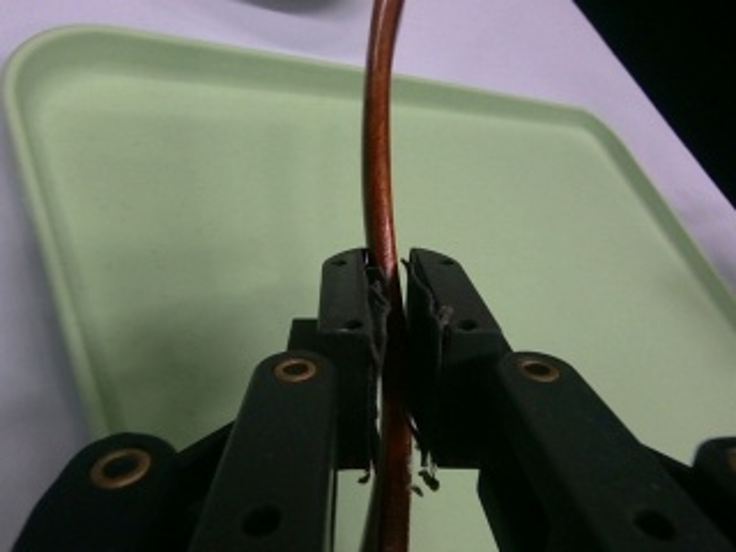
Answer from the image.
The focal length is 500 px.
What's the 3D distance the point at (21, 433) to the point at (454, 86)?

236 mm

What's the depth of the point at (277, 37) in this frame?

219 mm

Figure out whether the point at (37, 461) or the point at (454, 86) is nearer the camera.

the point at (37, 461)

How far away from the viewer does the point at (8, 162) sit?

124 mm

